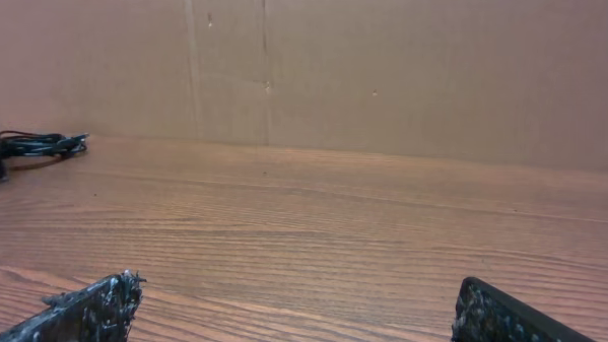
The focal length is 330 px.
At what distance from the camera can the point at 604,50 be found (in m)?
0.485

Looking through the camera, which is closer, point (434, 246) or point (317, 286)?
point (317, 286)

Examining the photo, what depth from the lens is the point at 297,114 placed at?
604 mm

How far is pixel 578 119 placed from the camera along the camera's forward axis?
52.8cm

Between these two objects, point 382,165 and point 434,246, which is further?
point 382,165

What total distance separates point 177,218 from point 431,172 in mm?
400

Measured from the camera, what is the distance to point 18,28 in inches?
24.72

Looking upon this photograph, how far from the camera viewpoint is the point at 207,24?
0.568 meters

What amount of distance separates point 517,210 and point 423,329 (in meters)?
0.258

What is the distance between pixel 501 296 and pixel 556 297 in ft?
1.043

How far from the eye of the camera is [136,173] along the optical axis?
540 mm

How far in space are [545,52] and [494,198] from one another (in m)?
0.239

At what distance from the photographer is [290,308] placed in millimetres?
301

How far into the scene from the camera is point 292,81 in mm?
583

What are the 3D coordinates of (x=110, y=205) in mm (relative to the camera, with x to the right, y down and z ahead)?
(-270, 48, 451)

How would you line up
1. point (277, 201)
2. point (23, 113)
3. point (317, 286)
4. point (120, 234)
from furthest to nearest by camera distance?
1. point (23, 113)
2. point (277, 201)
3. point (120, 234)
4. point (317, 286)

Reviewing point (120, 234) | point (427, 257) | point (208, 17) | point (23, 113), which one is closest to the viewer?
point (427, 257)

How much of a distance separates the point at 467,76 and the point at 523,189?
0.194 m

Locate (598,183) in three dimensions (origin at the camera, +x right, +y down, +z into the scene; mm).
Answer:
(457, 19, 514)

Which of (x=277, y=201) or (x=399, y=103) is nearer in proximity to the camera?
(x=277, y=201)

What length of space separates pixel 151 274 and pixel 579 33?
653 mm

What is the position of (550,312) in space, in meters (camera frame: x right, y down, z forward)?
(0.224, 0.128, 0.299)

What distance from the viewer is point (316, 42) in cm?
55.0
